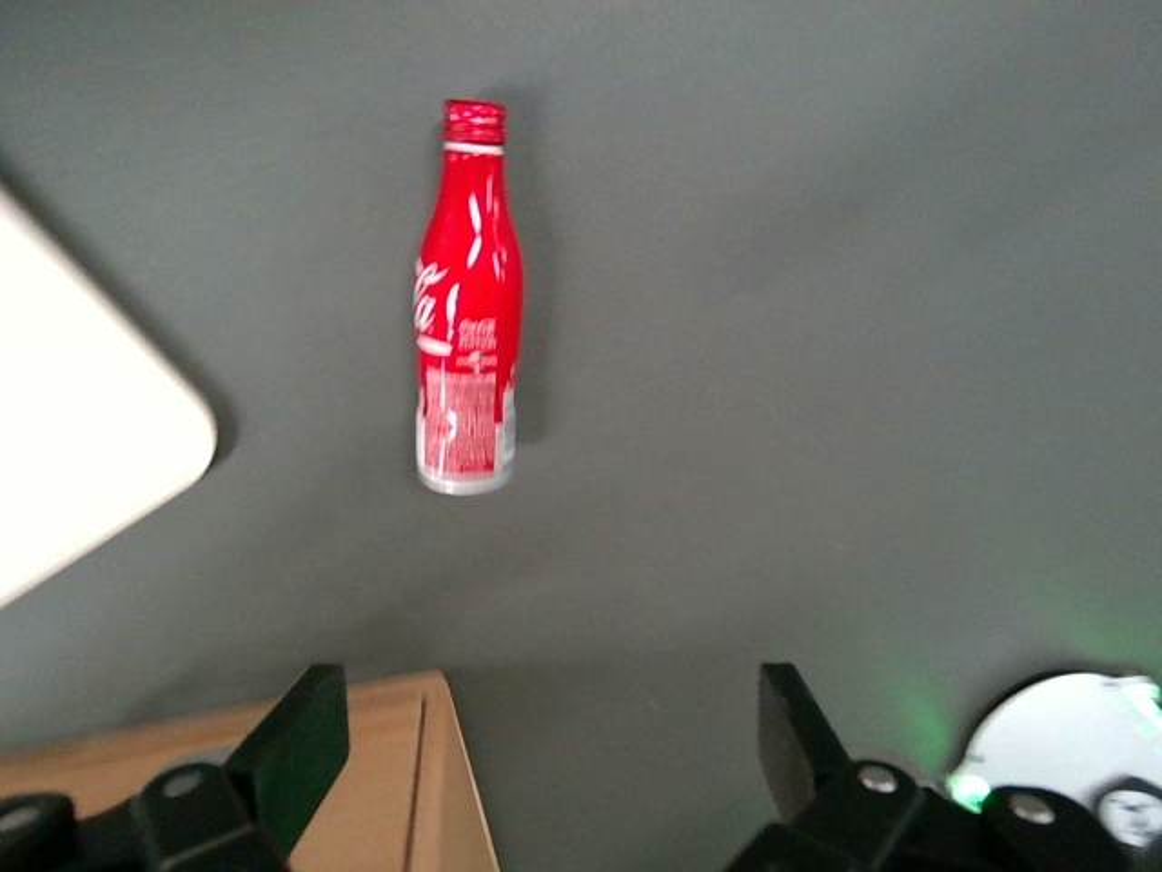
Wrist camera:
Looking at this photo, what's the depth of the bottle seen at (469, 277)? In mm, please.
Maybe 318 mm.
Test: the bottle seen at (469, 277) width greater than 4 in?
Nope.
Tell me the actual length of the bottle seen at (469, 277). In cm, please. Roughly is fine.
Maybe 18 cm.
